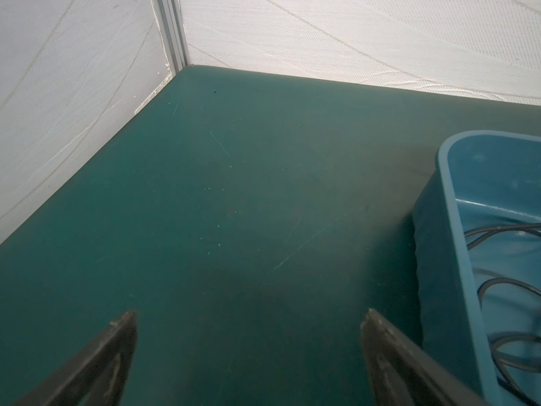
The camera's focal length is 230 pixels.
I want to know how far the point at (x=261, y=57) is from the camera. The point at (x=261, y=57) sits about 0.391 m away.
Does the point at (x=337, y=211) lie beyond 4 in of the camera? yes
